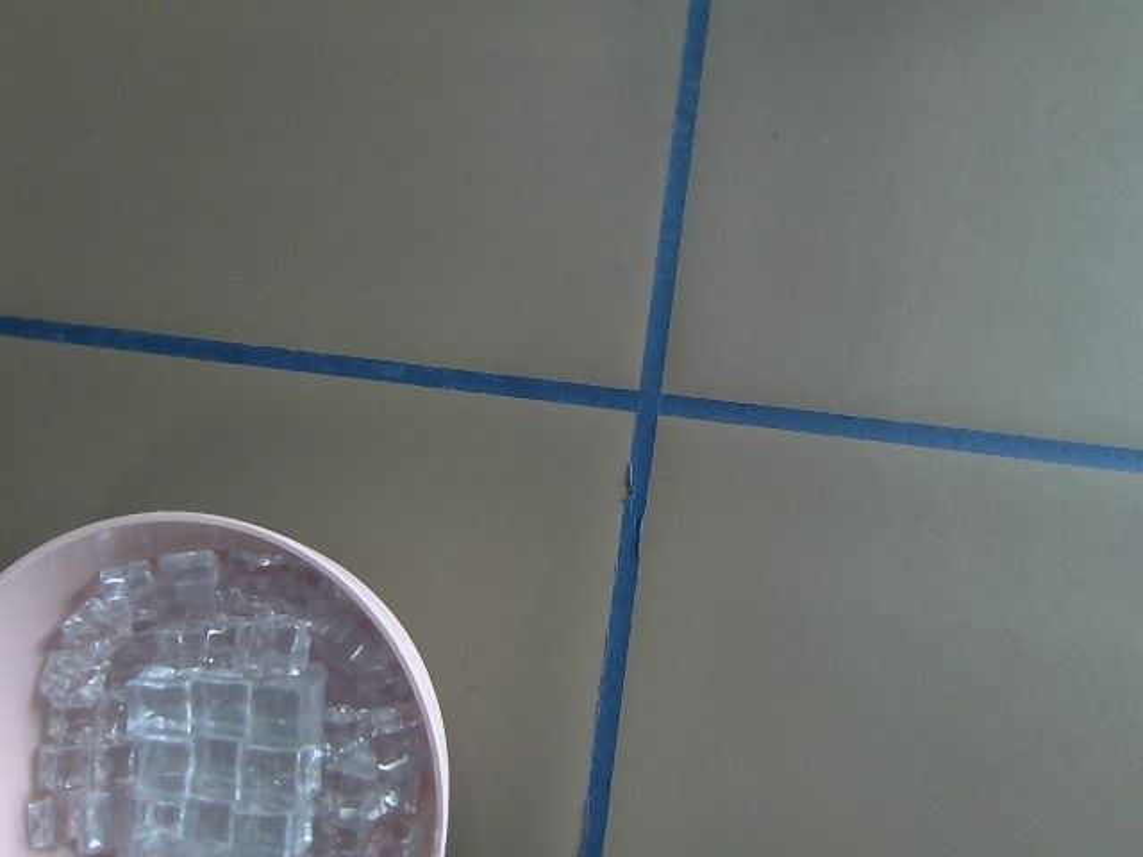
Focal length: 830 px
| the ice cube at (156, 691) width (real) | 1in |
| the ice cube at (156, 691) camera distance | 13in |
